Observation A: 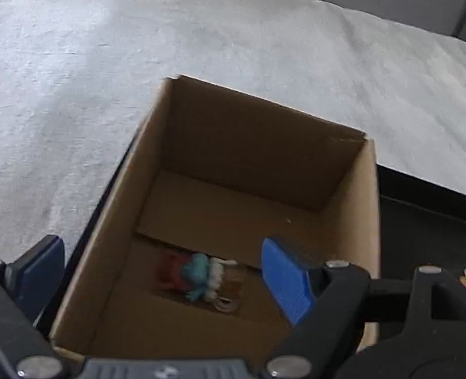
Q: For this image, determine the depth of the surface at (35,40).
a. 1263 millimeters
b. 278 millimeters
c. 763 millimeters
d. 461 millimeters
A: d.
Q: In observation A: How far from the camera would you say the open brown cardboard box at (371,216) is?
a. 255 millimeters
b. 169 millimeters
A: a.
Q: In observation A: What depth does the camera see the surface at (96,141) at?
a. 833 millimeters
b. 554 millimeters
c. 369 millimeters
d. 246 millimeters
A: c.
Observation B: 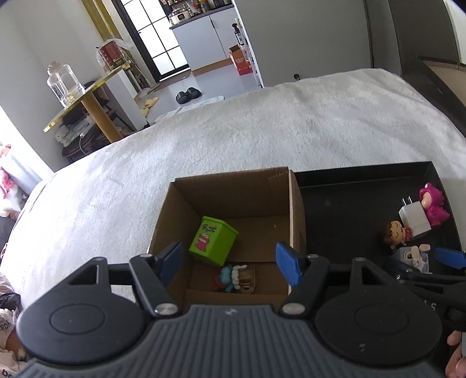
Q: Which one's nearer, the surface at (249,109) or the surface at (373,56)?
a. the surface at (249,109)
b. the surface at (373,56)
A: a.
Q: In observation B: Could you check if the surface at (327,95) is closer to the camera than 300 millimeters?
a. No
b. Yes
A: a.
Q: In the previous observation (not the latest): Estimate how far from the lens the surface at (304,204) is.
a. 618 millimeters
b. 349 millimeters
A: b.
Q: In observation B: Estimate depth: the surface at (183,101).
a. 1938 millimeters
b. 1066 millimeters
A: a.
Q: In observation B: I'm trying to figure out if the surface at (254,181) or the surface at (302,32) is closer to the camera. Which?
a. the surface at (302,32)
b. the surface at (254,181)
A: b.
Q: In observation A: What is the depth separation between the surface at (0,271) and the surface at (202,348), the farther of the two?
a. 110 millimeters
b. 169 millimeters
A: b.
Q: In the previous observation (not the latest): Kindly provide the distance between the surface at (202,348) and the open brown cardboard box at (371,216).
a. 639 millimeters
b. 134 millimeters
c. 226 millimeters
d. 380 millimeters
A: b.
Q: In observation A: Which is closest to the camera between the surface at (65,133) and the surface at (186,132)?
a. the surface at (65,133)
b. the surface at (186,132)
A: b.
